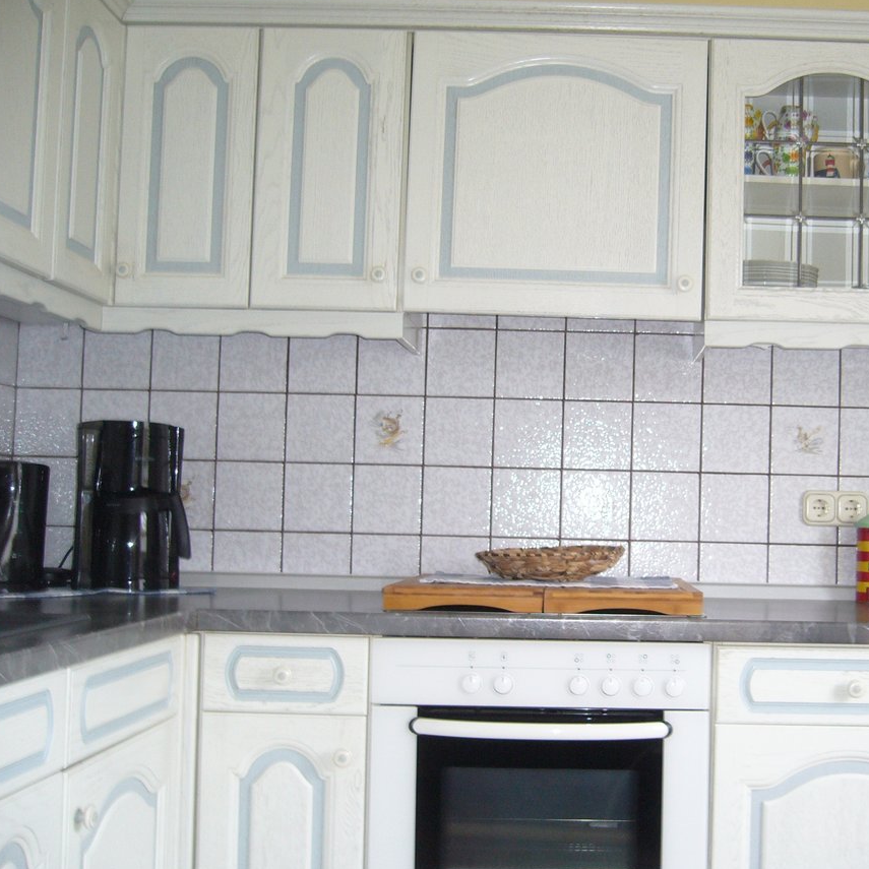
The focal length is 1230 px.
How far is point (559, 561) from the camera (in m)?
2.44
